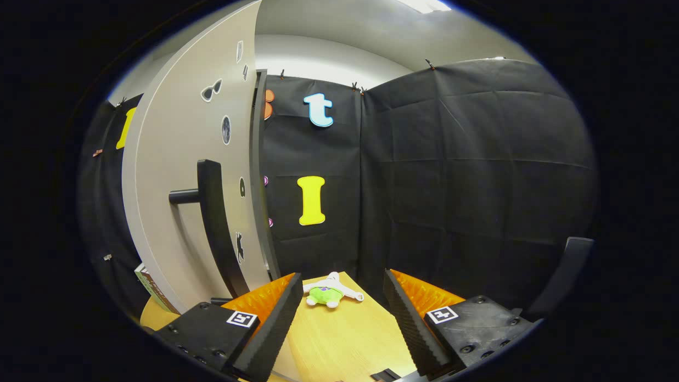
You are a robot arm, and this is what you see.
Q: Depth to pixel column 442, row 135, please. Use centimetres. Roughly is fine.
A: 75
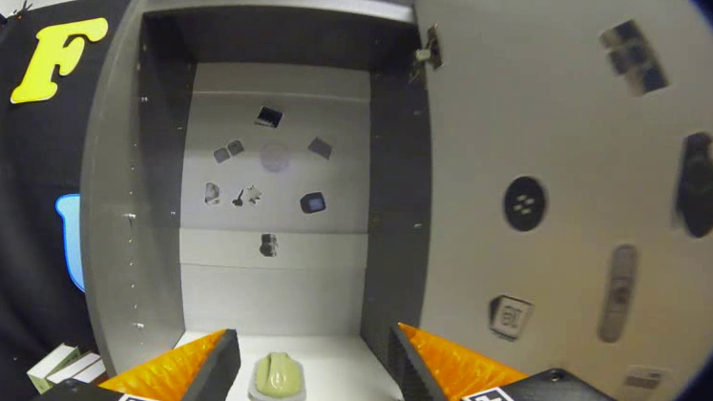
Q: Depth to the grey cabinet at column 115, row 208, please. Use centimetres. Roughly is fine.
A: 25
